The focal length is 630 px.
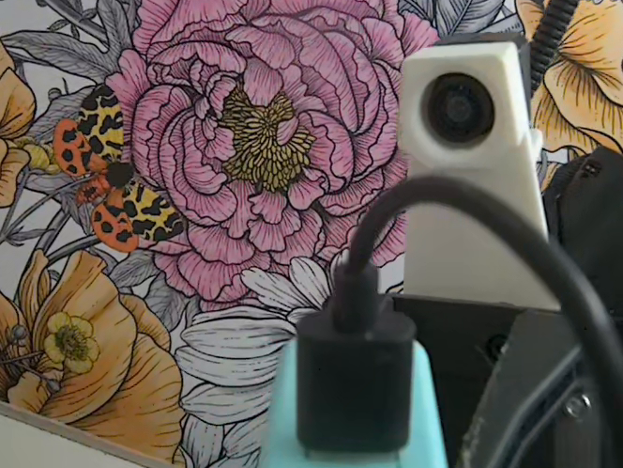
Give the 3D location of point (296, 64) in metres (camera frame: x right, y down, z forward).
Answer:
(-0.014, -0.154, 0.598)

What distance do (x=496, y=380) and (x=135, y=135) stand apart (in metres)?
0.54

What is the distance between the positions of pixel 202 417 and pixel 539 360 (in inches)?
23.12

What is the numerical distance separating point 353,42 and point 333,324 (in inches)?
21.07

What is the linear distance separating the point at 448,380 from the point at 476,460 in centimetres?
6.2

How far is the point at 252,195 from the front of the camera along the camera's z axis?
634mm

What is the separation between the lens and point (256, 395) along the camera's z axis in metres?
0.69

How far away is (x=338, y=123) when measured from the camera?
608mm

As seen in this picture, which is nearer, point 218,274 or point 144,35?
point 144,35

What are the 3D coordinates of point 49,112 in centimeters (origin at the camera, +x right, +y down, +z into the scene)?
(-25.6, -11.5, 63.3)

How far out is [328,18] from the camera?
0.58 metres

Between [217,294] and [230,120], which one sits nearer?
[230,120]

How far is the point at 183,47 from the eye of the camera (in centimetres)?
60.4

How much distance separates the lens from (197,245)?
653mm

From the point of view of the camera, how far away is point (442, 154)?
18.1 centimetres

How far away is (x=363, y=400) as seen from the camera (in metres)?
0.09

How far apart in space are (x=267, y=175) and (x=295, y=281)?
105 mm

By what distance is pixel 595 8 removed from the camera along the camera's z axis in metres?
0.56

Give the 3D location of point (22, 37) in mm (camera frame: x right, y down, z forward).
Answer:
(-276, -180, 616)

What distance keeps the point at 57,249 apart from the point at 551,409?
0.60 m
